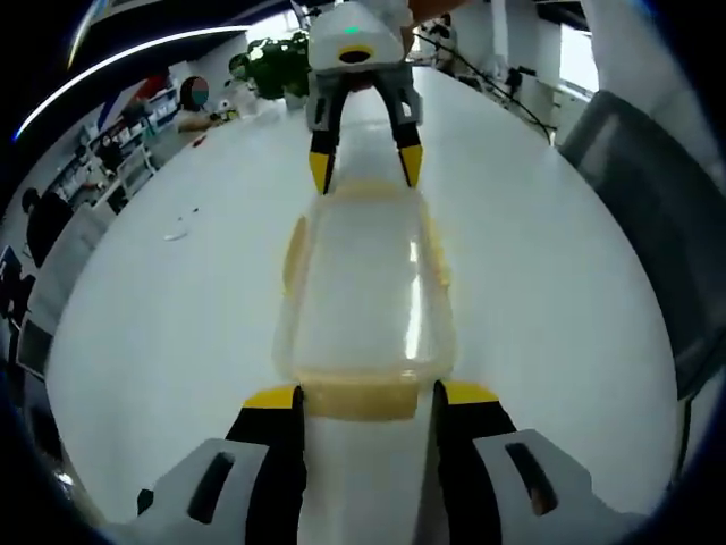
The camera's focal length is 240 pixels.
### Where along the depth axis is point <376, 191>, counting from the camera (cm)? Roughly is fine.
24

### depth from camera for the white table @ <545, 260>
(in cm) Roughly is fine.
16

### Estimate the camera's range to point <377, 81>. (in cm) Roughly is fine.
17

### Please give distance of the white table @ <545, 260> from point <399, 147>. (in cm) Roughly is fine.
16

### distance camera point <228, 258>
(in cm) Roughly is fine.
20

